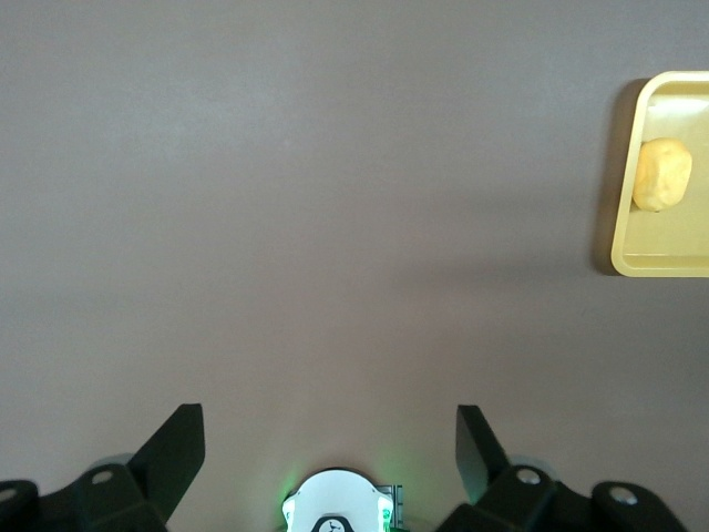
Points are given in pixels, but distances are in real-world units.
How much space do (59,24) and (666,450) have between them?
3.431 feet

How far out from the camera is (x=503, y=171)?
0.567 m

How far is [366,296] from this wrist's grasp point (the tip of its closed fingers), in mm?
452

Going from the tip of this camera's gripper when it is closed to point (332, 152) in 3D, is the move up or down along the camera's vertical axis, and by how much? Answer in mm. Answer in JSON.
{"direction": "up", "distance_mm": 217}

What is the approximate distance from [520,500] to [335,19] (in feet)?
1.837

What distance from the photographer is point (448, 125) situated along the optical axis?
0.552 metres

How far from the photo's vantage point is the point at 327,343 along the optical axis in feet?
2.088

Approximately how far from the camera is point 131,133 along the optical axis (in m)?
0.560

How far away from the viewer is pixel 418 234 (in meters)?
0.590

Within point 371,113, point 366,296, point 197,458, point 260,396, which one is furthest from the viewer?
point 260,396

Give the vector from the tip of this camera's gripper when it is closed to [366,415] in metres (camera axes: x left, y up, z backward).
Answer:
(-0.023, -0.162, -0.503)

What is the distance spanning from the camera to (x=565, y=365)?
638 mm

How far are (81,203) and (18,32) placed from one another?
0.213 m

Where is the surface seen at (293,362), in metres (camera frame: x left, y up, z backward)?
(0.098, -0.139, -0.646)

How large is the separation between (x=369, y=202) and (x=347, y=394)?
29.4cm

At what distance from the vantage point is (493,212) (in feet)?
1.907

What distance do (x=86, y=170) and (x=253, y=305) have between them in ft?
0.944

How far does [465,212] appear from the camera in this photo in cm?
58.2

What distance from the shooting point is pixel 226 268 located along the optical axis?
608mm

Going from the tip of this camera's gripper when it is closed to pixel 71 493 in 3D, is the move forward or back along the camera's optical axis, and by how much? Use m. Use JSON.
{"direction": "back", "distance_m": 0.062}

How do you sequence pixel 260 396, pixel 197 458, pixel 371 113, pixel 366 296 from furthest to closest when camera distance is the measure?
pixel 260 396, pixel 366 296, pixel 371 113, pixel 197 458

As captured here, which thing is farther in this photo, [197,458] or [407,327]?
[407,327]

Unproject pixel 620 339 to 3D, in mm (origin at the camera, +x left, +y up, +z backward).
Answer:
(-386, -101, -626)

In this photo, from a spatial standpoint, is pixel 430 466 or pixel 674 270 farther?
pixel 430 466

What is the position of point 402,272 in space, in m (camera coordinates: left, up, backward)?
(-0.063, -0.002, -0.605)

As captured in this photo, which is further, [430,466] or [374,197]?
[430,466]

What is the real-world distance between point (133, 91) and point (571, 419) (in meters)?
0.779
